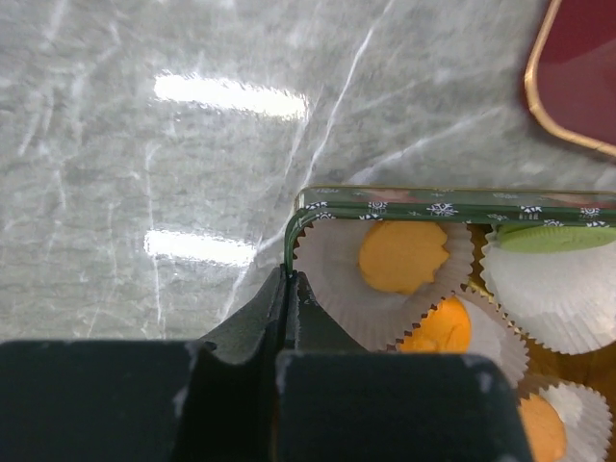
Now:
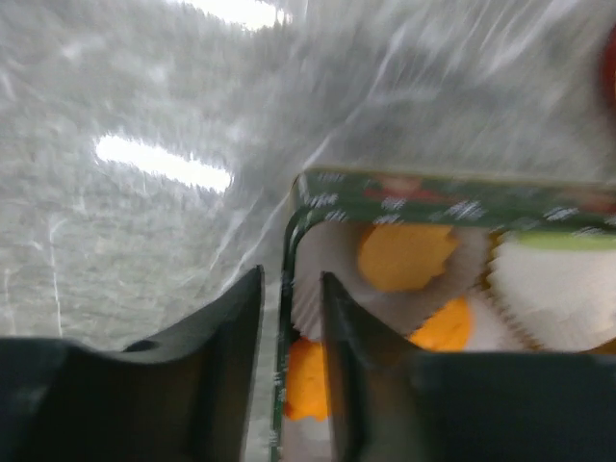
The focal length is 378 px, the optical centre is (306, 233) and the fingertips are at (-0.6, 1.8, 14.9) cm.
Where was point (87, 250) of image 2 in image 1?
[177, 173]
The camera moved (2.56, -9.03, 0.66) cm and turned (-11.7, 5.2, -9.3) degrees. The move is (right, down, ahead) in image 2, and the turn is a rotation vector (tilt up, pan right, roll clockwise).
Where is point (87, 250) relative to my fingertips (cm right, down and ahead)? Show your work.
Match in image 1: (177, 173)
Lens distortion: small
With the camera's turn undone = (177, 173) rotated by (11.7, -5.2, 9.3) degrees = (147, 61)
Disparity in y = 61 − 250 = -189 px
Pixels from centre = 61 − 233 = -172 px
Depth = (focal length × move down − pixels from centre × move ahead) ÷ disparity = (378 × (-9.03) − (-172) × 0.66) ÷ (-189) = (-3413.34 − (-113.52)) ÷ (-189) = -3299.82 ÷ (-189) = 17.5 cm
Right of the camera ≈ -10.3 cm
Down from the camera ≈ 0.8 cm
From the fingertips = (right, down, depth) − fingertips = (-10.3, 0.8, 17.5) − (-0.6, 1.8, 14.9) = (-9.7, -1.0, 2.6) cm
If I closed now, would that point be between the fingertips? no
